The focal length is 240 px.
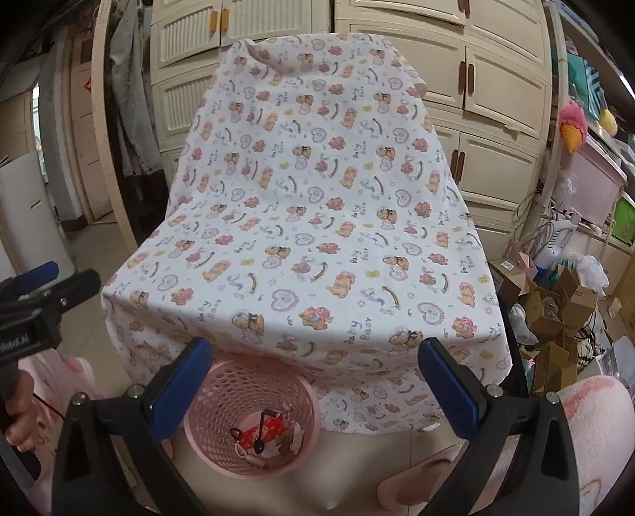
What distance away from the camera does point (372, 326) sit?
23.8 cm

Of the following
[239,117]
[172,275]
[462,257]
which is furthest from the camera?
[239,117]

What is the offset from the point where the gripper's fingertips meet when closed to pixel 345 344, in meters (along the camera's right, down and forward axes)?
(0.031, 0.044, 0.118)

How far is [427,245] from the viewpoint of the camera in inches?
14.27

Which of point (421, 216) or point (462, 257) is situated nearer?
point (462, 257)

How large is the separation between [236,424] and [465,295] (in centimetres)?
56.9

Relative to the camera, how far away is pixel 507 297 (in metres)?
0.55

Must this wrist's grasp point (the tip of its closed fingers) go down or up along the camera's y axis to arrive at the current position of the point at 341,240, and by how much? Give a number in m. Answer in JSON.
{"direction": "up", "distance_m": 0.078}

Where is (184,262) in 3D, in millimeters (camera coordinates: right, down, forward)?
(-197, -9, 327)

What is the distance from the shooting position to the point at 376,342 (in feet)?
0.78

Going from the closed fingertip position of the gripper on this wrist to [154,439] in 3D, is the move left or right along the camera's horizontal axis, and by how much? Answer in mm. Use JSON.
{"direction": "left", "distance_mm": 46}

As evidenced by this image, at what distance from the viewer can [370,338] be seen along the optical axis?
9.35 inches

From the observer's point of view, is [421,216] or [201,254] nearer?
[201,254]

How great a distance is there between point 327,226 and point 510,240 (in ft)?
2.62

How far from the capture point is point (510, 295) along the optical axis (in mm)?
543

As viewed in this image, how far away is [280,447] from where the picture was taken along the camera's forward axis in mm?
451

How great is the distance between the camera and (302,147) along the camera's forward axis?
1.477 ft

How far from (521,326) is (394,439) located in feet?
1.57

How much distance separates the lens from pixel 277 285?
0.951 ft

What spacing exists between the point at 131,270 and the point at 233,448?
0.44 metres

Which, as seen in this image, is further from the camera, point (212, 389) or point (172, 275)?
point (212, 389)

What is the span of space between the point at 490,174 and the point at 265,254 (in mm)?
749

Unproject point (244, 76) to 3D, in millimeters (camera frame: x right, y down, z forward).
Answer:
(-169, -454, 423)

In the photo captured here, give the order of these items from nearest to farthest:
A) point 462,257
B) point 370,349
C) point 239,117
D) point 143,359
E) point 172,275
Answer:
1. point 370,349
2. point 172,275
3. point 462,257
4. point 143,359
5. point 239,117

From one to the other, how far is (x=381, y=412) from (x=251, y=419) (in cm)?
32.6

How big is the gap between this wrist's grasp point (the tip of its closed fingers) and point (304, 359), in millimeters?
173

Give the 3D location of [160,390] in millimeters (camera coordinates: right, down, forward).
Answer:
(-53, 42, 63)
